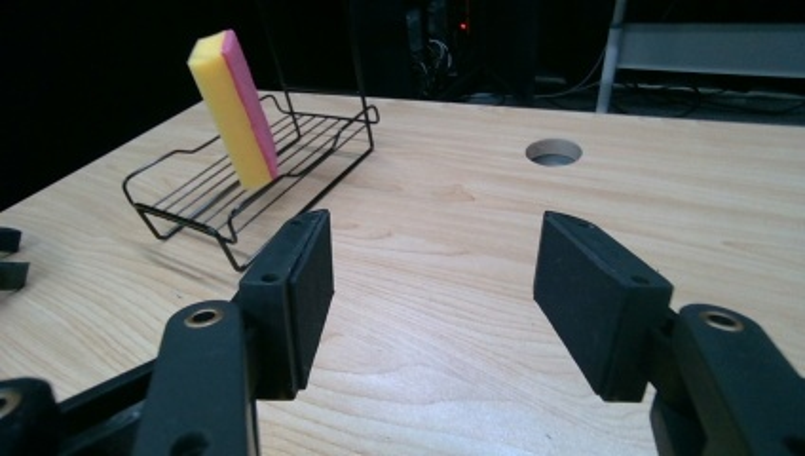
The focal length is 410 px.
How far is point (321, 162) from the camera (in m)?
0.414
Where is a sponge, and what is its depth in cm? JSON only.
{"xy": [217, 61], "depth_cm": 28.5}
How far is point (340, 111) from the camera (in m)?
0.534
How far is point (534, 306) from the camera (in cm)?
25.5
